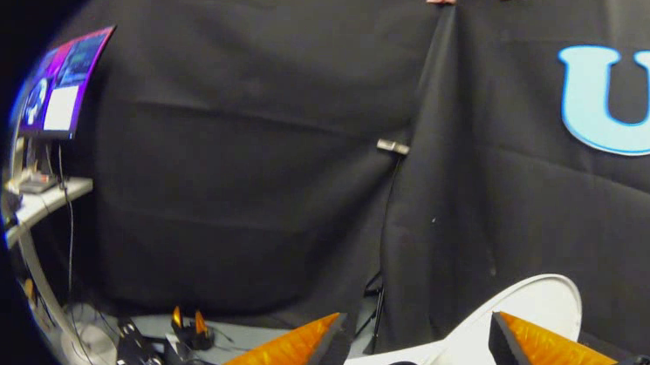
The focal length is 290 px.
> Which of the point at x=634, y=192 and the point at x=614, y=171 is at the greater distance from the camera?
The point at x=614, y=171
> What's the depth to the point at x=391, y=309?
871 millimeters
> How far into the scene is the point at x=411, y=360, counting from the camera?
331 millimeters
